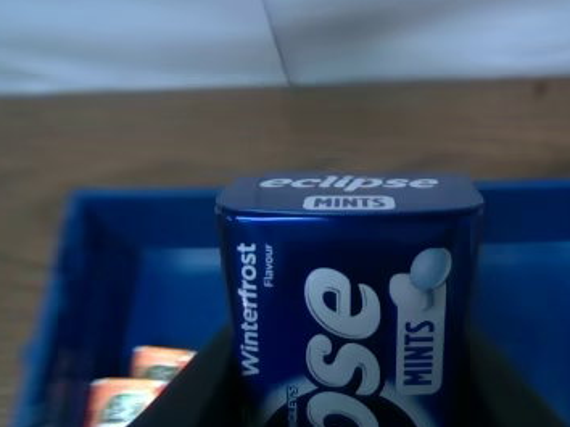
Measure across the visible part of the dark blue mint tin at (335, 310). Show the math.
Actual size ≈ 2.9 cm
Edge pixels: (231, 310), (467, 310)
Size in pixels = 467 − 231 = 236 px
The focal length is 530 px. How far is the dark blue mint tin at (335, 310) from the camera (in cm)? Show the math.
Distance from the camera = focal length × actual size / size in pixels = 530 × 2.9 / 236 = 6.5 cm
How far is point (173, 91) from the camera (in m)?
0.41
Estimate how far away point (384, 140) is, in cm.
38.7
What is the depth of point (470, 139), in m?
0.38
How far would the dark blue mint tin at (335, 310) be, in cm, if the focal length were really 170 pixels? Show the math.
Distance from the camera = focal length × actual size / size in pixels = 170 × 2.9 / 236 = 2.1 cm
